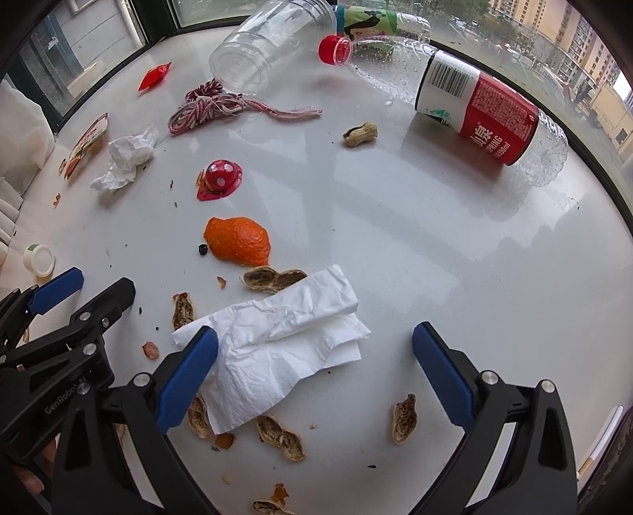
<question>Which sits further from the lens, the point at <430, 322> or the point at <278, 172>? Answer in a sentence.</question>
<answer>Comparing how far the point at <278, 172> and the point at <430, 322> are from the camera, the farther is the point at <278, 172>.</answer>
<question>Which sits further from the lens, the point at <363, 119> or the point at <264, 330>? Answer in a sentence.</question>
<answer>Comparing how far the point at <264, 330> and the point at <363, 119> are from the camera, the farther is the point at <363, 119>.</answer>
<question>How far is the point at <457, 110> from me, looking through this camera, in m? Answer in a sentence.</question>
<answer>The scene depth at the point at <457, 110> is 0.122 metres.</answer>
<question>is the point at <411, 276> further away than 0.06 metres from cam</question>
<answer>Yes.</answer>
<question>Distance between the point at <264, 330> and the point at <363, 119> please
Answer in m. Answer in a sentence.</question>
<answer>The estimated distance from the point at <363, 119> to the point at <264, 330> is 0.164 metres.</answer>
<question>Are the camera and the point at <506, 185> more than 0.3 metres apart?</question>
<answer>No.</answer>
<question>Straight-line distance, the point at <457, 110> to the point at <411, 276>, in m? Answer in a sentence.</question>
<answer>In the real scene, the point at <457, 110> and the point at <411, 276> are separated by 0.124 metres, point to point.</answer>
